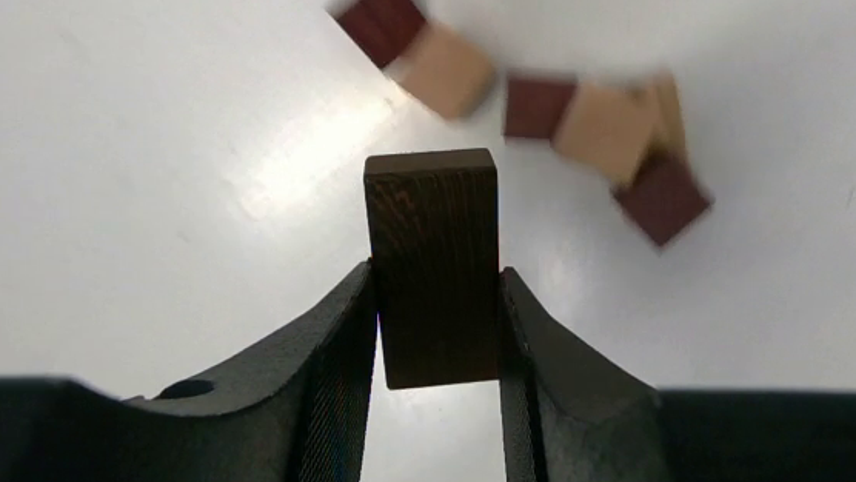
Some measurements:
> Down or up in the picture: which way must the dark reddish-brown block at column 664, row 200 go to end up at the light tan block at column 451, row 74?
up
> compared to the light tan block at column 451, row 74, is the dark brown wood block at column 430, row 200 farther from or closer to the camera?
closer
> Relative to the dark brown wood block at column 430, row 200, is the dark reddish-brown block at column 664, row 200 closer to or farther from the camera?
farther
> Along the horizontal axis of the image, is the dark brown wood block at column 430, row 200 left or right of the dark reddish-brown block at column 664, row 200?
left
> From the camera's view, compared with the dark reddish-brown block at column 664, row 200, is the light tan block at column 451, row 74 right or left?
left
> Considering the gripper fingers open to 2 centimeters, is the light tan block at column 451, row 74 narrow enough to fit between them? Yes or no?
no
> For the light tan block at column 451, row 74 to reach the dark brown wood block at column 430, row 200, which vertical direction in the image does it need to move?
down
